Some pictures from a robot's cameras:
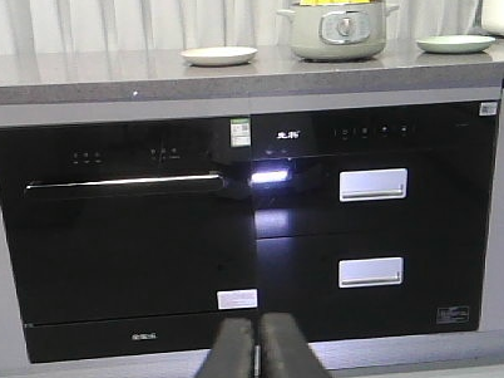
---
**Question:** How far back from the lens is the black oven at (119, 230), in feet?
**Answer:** Somewhere near 4.9 ft.

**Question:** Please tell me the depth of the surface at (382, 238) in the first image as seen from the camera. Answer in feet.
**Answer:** The depth is 5.2 ft.

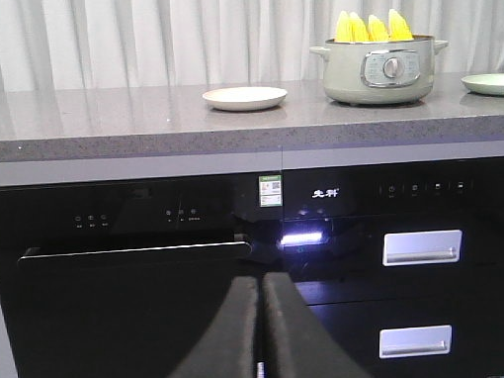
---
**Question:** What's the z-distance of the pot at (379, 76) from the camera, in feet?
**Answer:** About 3.3 ft from the camera.

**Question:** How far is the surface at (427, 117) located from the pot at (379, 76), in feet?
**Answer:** They're about 0.4 ft apart.

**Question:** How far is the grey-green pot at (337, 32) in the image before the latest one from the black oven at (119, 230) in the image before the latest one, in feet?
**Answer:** That's roughly 2.3 ft.

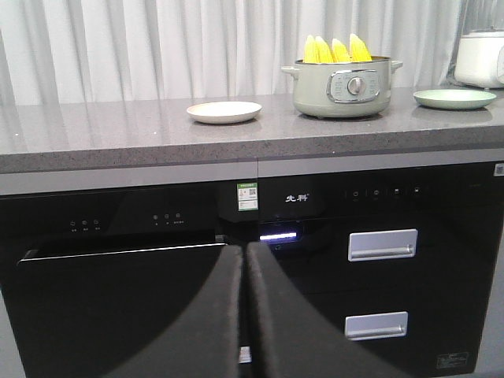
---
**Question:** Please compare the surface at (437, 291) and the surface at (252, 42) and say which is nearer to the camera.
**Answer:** Should be the surface at (437, 291).

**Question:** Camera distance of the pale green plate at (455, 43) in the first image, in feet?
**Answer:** Looks like 5.2 ft.

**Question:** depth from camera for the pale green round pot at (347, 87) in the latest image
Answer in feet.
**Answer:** Estimated at 2.9 ft.

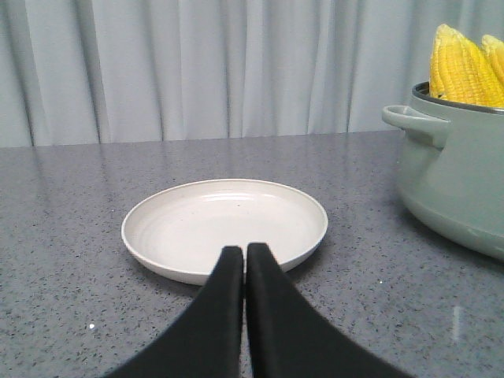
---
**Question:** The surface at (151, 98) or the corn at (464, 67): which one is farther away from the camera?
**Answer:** The farther one is the surface at (151, 98).

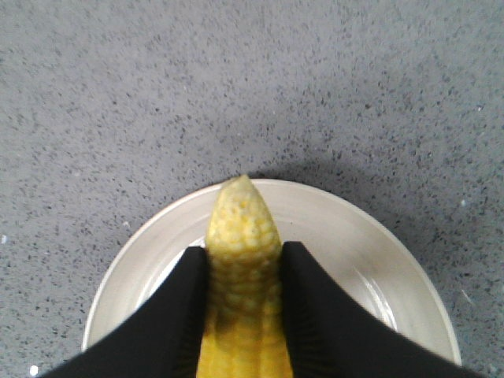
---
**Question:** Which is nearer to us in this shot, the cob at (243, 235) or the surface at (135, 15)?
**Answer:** The cob at (243, 235) is closer to the camera.

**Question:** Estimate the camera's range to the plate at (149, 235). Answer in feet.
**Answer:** It's 0.8 ft away.

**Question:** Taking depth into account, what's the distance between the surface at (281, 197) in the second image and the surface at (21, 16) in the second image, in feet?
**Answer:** Somewhere around 3.4 ft.

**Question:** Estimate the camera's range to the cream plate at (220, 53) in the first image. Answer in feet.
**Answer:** That's 5.5 ft.

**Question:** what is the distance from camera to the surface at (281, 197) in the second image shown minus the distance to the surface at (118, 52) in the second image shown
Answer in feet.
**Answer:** -1.7 ft, approximately.

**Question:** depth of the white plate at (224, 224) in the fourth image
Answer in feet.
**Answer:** About 1.4 ft from the camera.

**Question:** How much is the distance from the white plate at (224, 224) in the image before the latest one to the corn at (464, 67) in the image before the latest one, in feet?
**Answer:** 0.9 ft

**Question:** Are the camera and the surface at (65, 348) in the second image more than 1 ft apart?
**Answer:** yes

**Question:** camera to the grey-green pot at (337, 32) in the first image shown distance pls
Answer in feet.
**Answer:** I'd estimate 4.9 ft.

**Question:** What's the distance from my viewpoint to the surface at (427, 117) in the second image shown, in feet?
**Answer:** Around 3.1 ft.

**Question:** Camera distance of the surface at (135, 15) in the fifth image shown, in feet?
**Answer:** I'd estimate 1.0 ft.

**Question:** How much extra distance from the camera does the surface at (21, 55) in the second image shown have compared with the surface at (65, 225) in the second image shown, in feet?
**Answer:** About 1.7 ft further away.

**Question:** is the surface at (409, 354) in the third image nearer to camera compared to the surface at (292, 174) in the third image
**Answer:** no

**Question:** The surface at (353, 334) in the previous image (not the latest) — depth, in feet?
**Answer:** Around 0.9 ft.

